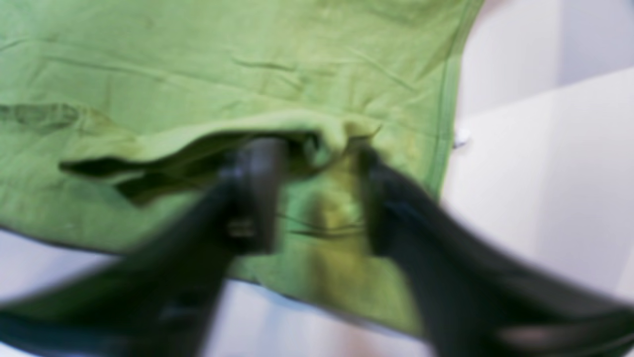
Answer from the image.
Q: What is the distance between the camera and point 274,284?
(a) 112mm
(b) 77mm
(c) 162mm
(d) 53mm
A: (c)
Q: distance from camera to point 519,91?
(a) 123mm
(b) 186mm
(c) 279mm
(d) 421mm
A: (b)
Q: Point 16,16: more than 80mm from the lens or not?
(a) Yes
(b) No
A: (a)
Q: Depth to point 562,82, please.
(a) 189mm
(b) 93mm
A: (a)
